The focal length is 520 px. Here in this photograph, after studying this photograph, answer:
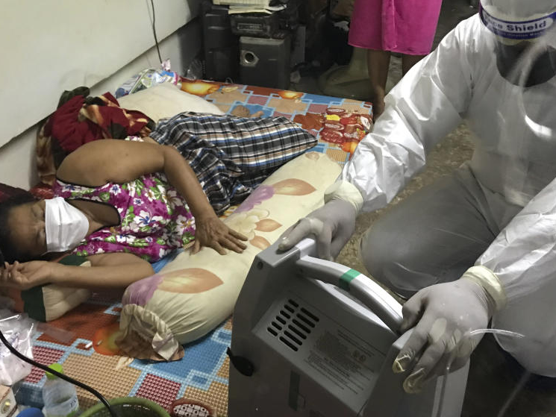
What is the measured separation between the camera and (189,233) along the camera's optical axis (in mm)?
1526

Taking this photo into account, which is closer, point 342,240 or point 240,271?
point 342,240

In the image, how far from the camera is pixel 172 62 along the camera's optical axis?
254 centimetres

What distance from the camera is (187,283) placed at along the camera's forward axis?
121cm

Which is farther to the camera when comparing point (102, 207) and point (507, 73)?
point (102, 207)

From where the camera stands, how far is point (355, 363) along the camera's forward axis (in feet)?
2.45

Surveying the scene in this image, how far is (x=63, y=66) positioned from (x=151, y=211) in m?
0.65

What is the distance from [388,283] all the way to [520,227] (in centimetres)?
57

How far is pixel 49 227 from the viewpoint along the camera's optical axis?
1296 millimetres

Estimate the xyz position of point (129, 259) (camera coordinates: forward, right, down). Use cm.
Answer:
(137, -38, 13)

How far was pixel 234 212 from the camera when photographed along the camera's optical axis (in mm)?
1498

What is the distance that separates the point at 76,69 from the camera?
1806mm

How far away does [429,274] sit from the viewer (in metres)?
1.32

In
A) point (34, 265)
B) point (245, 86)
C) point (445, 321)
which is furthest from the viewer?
point (245, 86)

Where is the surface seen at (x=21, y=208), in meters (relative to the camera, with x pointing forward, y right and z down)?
(1.27, -0.61, 0.00)

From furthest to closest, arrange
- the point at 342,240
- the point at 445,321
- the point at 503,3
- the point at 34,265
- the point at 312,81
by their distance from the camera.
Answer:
the point at 312,81 → the point at 34,265 → the point at 342,240 → the point at 503,3 → the point at 445,321

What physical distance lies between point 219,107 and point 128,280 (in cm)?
100

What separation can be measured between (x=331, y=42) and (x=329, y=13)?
0.15 meters

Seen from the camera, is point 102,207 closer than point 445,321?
No

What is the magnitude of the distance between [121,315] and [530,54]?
3.31 ft

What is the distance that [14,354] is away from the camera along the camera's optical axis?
3.68ft

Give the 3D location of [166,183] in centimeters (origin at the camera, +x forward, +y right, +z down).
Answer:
(154, -32, -7)

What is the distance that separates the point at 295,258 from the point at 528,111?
56 centimetres
